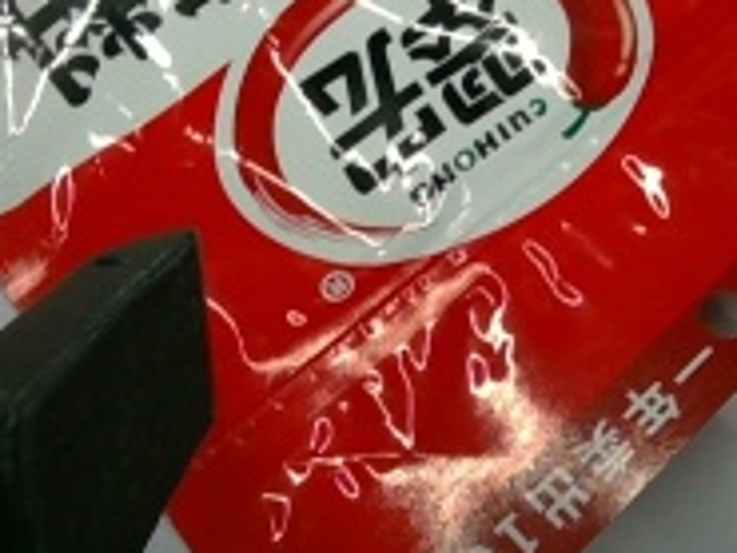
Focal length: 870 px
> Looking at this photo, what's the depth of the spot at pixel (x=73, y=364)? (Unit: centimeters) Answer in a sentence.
From the viewpoint of this photo, the spot at pixel (x=73, y=364) is 7.3 centimeters away.
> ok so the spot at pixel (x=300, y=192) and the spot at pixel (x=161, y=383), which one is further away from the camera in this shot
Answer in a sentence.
Of the spot at pixel (x=300, y=192) and the spot at pixel (x=161, y=383), the one farther from the camera is the spot at pixel (x=300, y=192).
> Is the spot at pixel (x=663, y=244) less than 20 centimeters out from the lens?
Yes.
